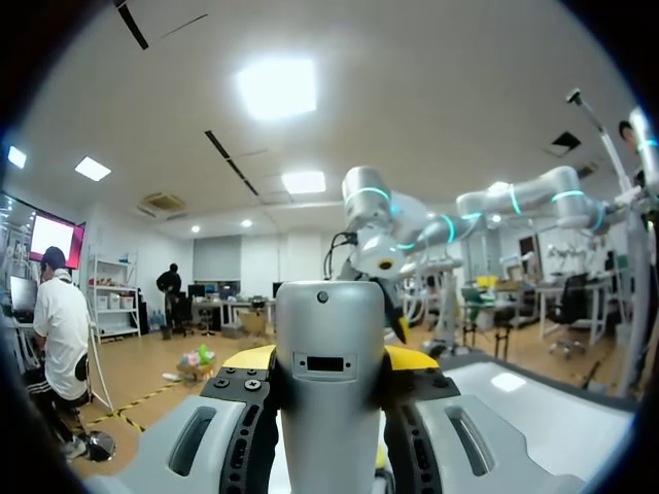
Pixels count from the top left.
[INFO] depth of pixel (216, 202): 11.5 feet
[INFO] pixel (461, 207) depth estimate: 2.3 feet
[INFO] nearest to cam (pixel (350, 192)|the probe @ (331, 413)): the probe @ (331, 413)
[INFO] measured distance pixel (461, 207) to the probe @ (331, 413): 2.7 feet
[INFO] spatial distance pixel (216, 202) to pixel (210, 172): 3.6 feet
